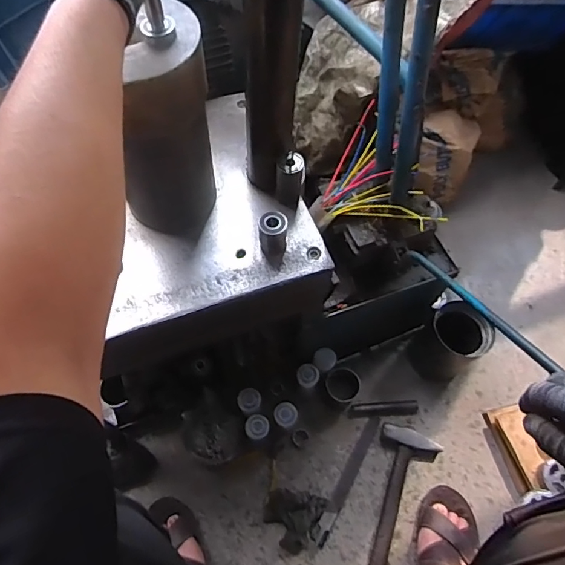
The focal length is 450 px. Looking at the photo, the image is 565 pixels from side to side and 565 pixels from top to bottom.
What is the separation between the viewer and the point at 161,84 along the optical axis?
0.439 meters

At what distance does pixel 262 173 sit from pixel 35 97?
41.5 cm

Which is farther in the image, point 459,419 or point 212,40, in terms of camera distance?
point 459,419

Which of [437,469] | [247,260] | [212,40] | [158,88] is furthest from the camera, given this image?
[437,469]

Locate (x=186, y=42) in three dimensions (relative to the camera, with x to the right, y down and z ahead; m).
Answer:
(-0.099, -0.244, 0.455)

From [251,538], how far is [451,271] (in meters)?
0.626

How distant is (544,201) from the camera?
126.3cm

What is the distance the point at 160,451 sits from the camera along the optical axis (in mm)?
898

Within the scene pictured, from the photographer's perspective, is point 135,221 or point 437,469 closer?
point 135,221

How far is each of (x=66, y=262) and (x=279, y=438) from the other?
0.773 meters

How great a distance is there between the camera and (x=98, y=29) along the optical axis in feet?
0.974

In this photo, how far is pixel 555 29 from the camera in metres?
1.058

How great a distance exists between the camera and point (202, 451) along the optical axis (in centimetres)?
88.1

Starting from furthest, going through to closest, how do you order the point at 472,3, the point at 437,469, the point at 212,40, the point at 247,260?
the point at 437,469 > the point at 212,40 > the point at 472,3 > the point at 247,260

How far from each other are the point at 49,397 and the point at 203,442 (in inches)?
28.34

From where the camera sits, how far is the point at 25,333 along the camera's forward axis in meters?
0.210

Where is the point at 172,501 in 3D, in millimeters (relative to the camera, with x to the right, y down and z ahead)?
(-212, 420, 854)

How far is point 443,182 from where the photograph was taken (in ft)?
3.780

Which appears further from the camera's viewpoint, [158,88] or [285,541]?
[285,541]

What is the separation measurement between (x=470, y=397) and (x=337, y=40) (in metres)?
0.770

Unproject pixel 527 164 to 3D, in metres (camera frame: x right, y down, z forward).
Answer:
(0.703, -0.341, 1.327)

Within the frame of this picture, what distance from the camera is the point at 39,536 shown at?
17.9cm

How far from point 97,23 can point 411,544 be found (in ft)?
3.099
